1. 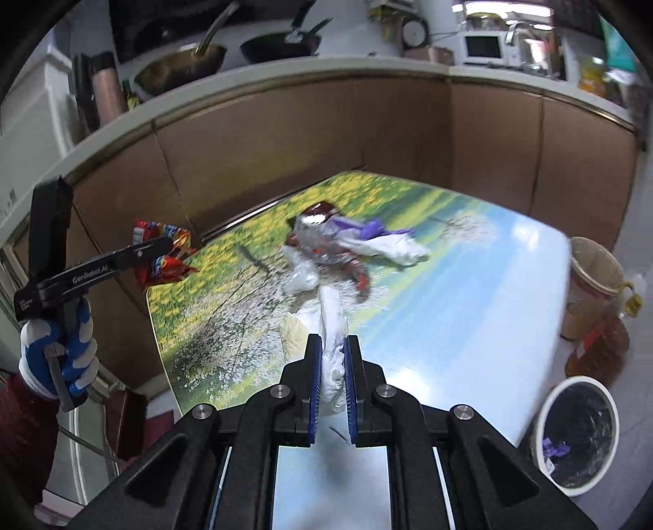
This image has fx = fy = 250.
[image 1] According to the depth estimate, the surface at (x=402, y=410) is 69 millimetres from the camera.
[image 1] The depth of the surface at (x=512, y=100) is 626 millimetres.
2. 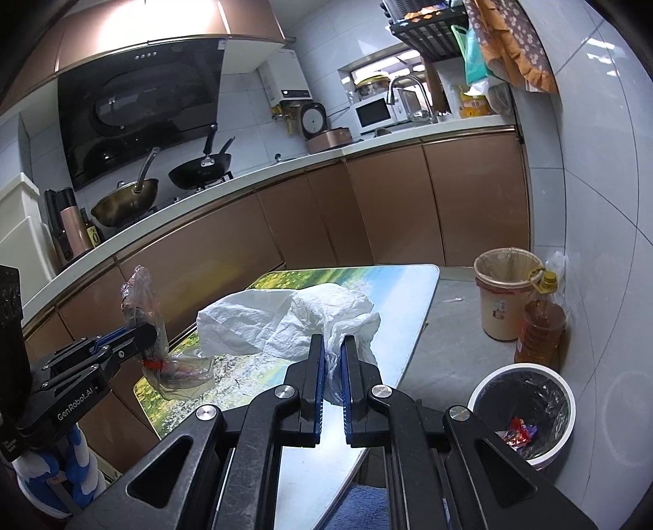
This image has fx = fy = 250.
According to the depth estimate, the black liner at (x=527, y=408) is 411 millimetres from the camera.
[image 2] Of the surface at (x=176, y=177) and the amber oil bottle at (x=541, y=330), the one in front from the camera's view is the amber oil bottle at (x=541, y=330).
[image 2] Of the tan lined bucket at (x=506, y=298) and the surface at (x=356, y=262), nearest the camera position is the tan lined bucket at (x=506, y=298).
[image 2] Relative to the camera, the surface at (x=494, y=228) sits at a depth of 961 millimetres.
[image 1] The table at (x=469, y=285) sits 283 millimetres from the camera.
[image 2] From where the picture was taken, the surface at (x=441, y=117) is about 1228 millimetres away.
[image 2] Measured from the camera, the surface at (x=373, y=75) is 1354 millimetres away.
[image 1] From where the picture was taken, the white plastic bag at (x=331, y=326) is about 123 millimetres away.
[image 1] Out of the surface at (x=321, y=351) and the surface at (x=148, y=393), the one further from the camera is the surface at (x=148, y=393).
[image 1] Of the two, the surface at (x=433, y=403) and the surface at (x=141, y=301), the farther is the surface at (x=141, y=301).
